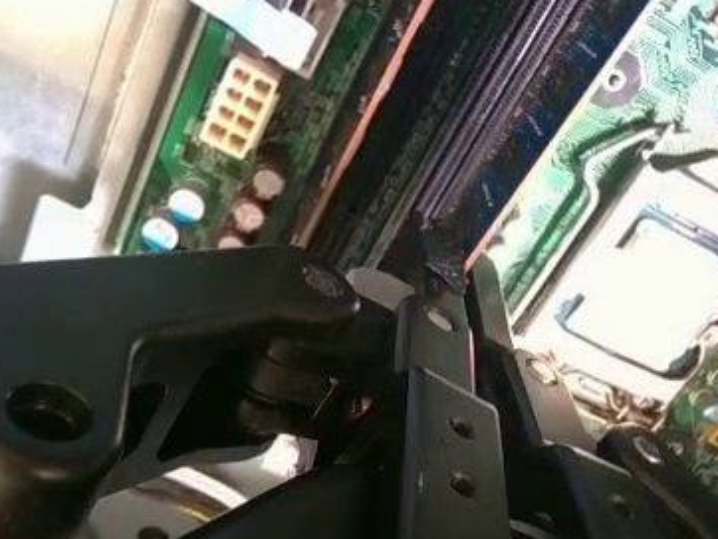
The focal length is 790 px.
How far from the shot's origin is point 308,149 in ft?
0.555

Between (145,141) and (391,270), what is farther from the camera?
(145,141)

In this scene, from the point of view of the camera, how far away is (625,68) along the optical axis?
165 mm

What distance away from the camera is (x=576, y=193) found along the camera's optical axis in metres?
0.177

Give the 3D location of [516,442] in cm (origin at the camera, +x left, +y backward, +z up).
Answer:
(-2.3, -10.9, -2.5)

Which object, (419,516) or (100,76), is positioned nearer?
(419,516)

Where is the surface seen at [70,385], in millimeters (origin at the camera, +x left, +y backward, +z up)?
(27, -74, -11)

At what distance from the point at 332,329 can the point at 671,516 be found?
0.053 meters

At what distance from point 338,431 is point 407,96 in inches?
3.16

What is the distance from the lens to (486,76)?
0.159 meters

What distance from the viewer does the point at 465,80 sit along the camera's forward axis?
16.2cm

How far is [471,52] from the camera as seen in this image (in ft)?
0.524

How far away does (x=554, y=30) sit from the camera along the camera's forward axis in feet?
0.507

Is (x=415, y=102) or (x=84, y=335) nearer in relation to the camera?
(x=84, y=335)

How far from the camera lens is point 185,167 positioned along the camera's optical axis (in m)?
0.179

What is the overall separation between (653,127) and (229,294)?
112 millimetres

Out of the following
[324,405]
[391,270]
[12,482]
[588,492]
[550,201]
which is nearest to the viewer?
[12,482]

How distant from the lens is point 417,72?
0.162m

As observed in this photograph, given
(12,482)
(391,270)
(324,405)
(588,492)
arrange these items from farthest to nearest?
1. (391,270)
2. (324,405)
3. (588,492)
4. (12,482)

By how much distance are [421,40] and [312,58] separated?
0.022m

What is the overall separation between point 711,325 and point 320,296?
119 millimetres

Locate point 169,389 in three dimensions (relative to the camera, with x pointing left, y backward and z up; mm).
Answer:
(22, -93, -14)
